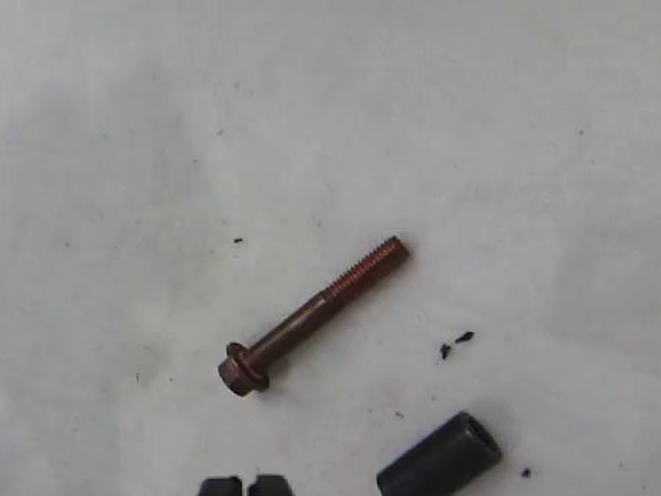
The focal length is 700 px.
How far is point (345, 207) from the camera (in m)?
0.219
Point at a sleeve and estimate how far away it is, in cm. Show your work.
Pixel: (440, 466)
Edge pixels: (420, 443), (456, 492)
Span in pixels = √((456 − 420)² + (492 − 443)²) = 61 px
Physical span ≈ 1.7 cm
Distance from the camera = focal length × physical span ÷ span in pixels = 700 × 1.7 ÷ 61 = 19.5 cm
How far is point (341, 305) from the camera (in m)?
0.221
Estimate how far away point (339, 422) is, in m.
0.226
